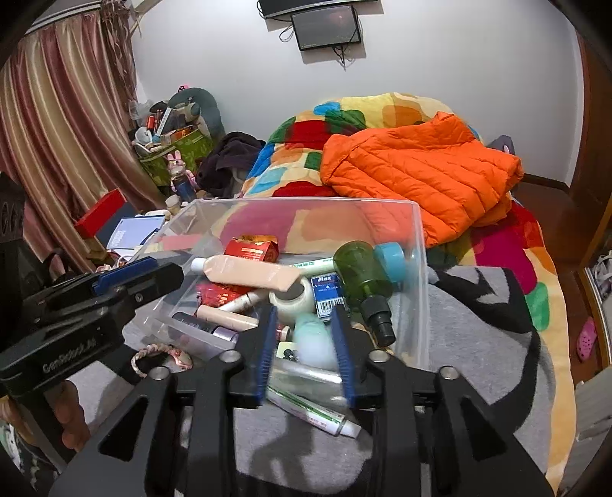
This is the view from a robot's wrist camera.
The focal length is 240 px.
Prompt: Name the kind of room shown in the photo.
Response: A bedroom

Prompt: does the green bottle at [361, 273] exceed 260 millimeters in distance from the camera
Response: No

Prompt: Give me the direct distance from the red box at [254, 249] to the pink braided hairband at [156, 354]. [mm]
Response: 157 millimeters

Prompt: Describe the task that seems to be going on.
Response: Handling toiletries in a clear bin

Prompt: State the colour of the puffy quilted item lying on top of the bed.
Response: The puffy quilted item is orange.

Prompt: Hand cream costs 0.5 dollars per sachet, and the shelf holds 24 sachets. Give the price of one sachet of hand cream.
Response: One sachet of hand cream costs 0.5 dollars.

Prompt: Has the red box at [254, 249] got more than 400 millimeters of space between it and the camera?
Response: No

